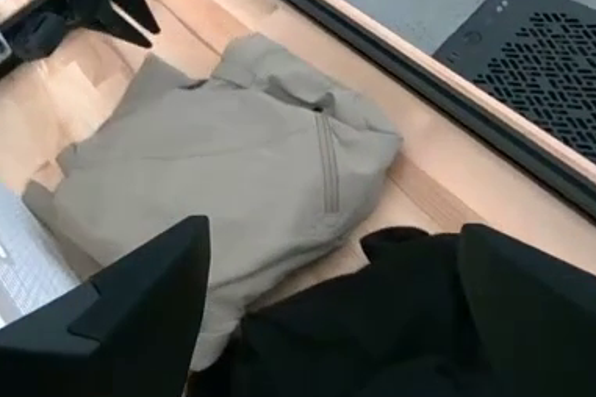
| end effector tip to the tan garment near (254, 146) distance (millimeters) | 322 |
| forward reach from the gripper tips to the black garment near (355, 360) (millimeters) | 140 |
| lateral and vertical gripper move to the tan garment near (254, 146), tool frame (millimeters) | left 41 and down 88 |
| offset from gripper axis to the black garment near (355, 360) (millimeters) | right 28 and down 162 |
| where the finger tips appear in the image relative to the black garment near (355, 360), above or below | above |
